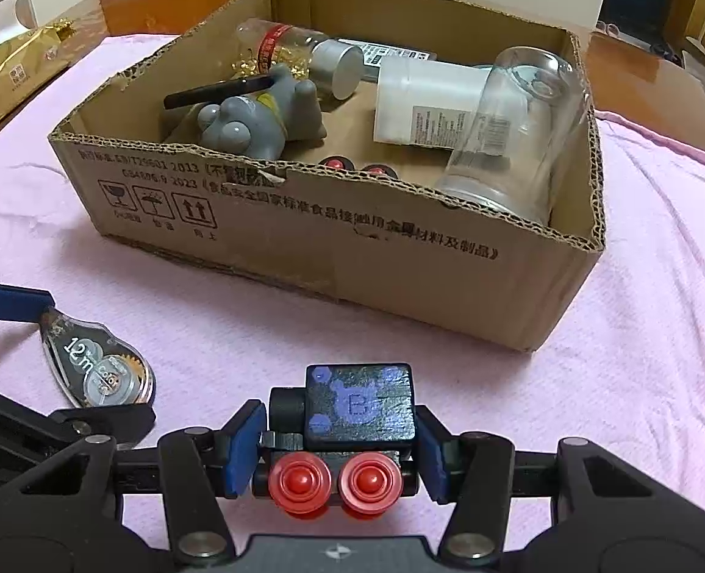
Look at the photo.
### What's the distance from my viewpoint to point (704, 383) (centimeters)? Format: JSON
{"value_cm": 18.4}

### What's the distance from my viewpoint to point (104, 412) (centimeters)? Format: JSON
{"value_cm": 14.5}

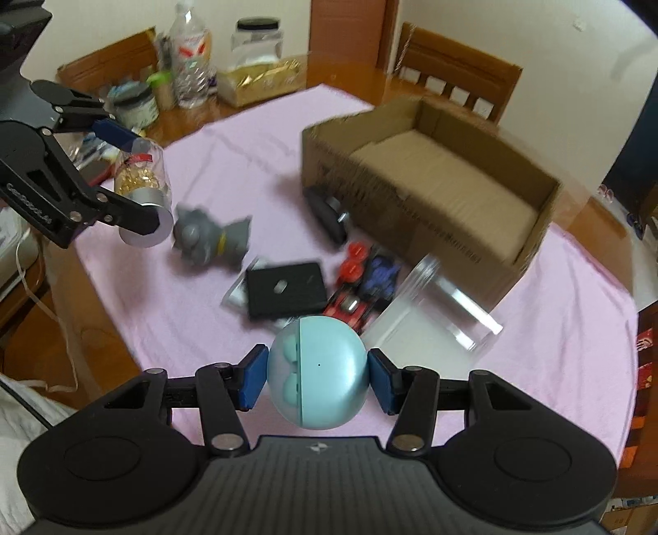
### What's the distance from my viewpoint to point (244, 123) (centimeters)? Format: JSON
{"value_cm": 43.0}

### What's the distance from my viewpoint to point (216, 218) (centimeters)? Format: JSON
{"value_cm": 31.3}

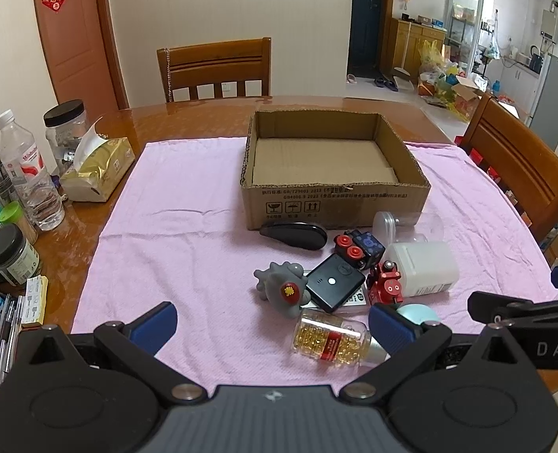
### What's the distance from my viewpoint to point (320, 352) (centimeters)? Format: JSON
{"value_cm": 25.1}

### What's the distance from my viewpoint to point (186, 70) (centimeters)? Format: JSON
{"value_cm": 85.0}

